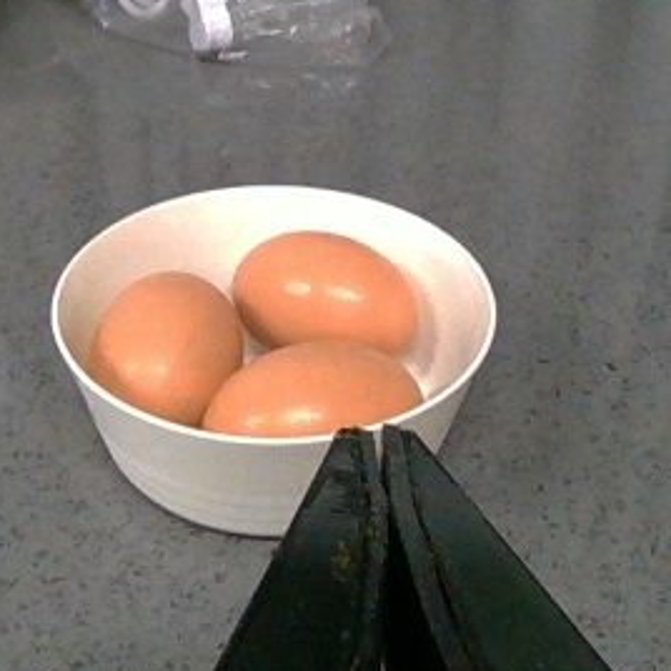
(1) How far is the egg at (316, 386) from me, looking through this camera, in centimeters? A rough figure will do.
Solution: 24 centimeters
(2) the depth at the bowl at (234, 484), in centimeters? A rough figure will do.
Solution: 23 centimeters
